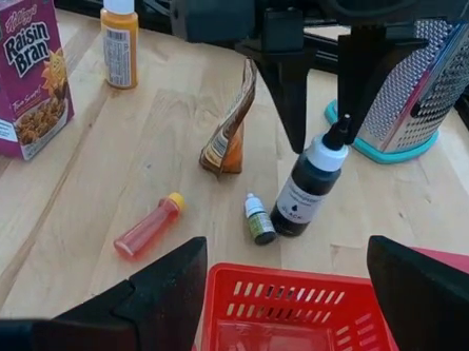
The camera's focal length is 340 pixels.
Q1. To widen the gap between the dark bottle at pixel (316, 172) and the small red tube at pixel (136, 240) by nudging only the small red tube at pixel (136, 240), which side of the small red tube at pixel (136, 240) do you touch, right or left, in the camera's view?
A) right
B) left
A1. A

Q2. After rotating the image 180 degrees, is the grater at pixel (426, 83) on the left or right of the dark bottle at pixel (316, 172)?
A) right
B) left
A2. B

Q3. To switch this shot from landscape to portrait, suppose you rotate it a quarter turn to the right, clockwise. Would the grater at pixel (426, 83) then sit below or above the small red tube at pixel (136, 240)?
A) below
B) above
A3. A

